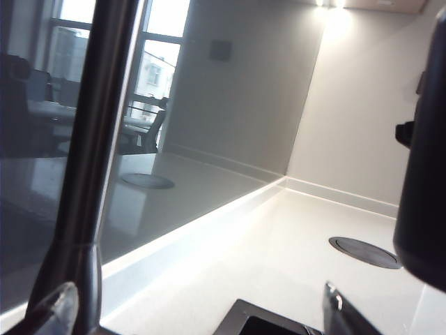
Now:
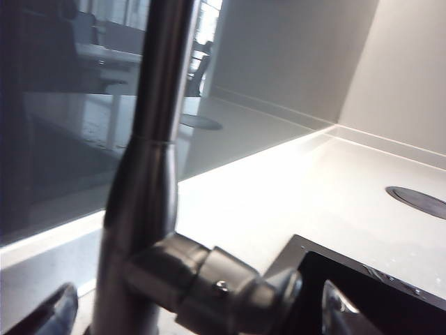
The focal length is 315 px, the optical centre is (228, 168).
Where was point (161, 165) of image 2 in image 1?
[82, 266]
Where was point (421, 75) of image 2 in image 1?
[354, 130]
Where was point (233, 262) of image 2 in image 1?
out of view
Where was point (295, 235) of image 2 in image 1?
[238, 300]
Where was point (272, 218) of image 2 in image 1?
[217, 282]
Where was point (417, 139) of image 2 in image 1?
[358, 188]
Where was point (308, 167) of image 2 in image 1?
[257, 222]
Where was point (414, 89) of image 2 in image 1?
[350, 143]
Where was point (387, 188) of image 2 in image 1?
[330, 239]
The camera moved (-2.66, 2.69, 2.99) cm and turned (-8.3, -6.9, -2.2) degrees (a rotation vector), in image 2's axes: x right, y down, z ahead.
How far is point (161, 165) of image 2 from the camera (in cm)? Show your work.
Same point in image 1: (82, 266)
Lens distortion: small
Without the rotation = (82, 266) rotated by (8.3, 6.9, 2.2) degrees = (127, 210)
Shift in y = 210 - 165 = 45 px
Pixels from centre = 210 - 168 = 42 px
Depth = (focal length * move down - pixels from centre * move ahead) / shift = (315 * 2.69 - 42 * 2.99) / 45 = (847.35 - 125.58) / 45 = 721.77 / 45 = 16.0 cm
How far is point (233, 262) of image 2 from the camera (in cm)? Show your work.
Same point in image 1: out of view, so can't triangulate
Depth by eye: about 16.9 cm
